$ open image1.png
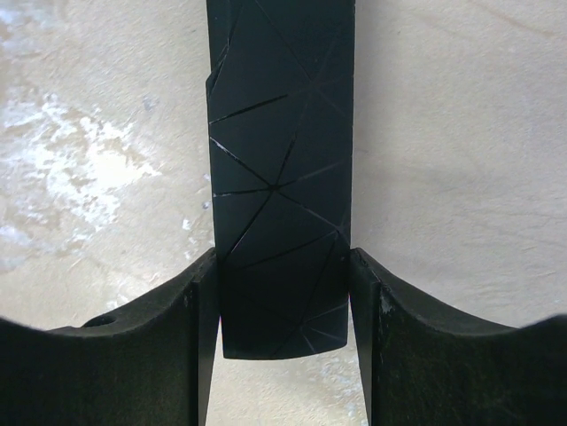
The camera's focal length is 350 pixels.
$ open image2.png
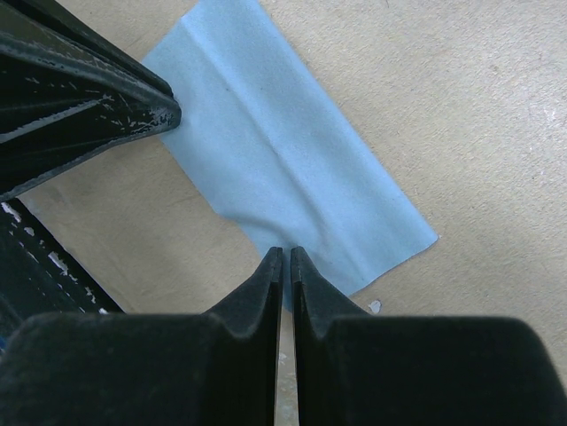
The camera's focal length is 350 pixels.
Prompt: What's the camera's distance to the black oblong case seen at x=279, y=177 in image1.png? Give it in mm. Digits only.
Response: 131

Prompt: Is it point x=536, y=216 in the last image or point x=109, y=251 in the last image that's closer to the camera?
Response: point x=536, y=216 in the last image

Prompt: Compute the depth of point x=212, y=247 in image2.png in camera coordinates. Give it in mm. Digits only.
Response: 161

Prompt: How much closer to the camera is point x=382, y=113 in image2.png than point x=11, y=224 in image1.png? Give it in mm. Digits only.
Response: 38

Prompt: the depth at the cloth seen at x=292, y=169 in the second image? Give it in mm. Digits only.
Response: 148

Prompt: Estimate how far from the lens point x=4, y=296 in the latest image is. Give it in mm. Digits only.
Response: 185

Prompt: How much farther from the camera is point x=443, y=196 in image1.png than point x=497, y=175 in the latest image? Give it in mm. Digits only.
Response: 32

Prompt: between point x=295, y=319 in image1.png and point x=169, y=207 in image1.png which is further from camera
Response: point x=169, y=207 in image1.png

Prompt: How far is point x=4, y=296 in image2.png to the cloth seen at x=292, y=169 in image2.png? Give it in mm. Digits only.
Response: 171

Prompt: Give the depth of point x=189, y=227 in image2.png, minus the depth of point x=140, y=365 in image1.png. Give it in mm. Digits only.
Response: 98

